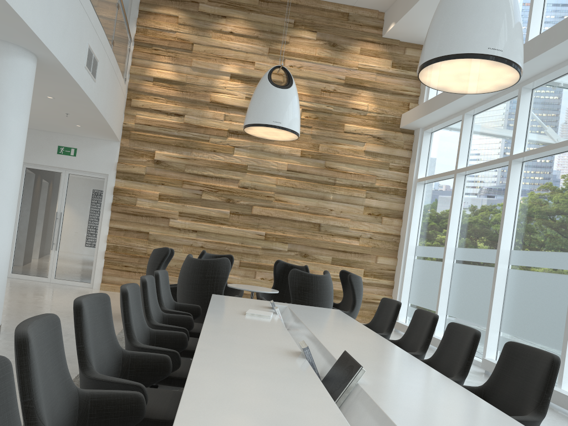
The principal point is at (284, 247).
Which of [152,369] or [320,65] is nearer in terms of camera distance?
[152,369]

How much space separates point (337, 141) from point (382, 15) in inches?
114

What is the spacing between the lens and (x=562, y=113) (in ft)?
21.6

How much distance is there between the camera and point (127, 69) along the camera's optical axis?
1012 cm

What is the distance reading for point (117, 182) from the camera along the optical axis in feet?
33.5

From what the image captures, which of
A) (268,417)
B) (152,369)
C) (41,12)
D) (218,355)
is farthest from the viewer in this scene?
(41,12)

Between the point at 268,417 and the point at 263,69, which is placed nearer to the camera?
the point at 268,417

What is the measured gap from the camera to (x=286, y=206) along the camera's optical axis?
34.3 ft

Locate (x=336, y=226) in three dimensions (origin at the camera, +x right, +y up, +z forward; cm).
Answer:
(113, 44, 1054)

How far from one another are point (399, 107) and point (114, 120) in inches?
231

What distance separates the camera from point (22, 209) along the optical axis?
1019 centimetres

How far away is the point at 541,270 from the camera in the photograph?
6.58 metres

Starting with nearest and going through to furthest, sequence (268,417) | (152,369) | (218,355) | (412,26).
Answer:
(268,417)
(218,355)
(152,369)
(412,26)

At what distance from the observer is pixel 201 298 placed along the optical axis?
609cm

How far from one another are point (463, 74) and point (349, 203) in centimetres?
632

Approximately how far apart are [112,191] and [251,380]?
8.79 meters

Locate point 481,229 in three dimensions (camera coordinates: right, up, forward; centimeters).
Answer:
(326, 29, 814)

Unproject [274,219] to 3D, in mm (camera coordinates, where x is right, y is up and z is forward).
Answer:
(-207, 589, 10465)

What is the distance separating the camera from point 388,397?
2323 mm

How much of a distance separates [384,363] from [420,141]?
822 cm

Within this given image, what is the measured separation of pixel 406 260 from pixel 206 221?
14.1ft

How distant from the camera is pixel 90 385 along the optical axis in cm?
243
